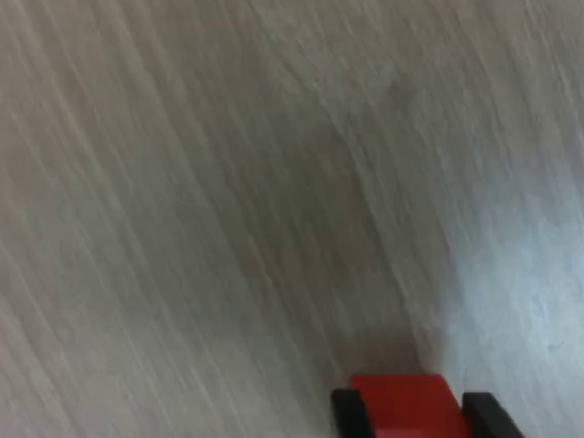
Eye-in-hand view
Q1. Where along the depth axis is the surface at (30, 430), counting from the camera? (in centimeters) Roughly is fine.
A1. It's about 18 cm away.

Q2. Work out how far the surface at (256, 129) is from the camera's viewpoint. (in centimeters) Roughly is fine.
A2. The camera is 16 cm from the surface at (256, 129).

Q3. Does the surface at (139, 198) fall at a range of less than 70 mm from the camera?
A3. no

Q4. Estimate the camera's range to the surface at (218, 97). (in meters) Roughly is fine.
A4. The surface at (218, 97) sits about 0.15 m away.

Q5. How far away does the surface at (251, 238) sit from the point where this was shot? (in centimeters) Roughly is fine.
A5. 16 cm from the camera.

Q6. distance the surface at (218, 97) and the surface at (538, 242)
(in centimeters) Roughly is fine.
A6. approx 9 cm

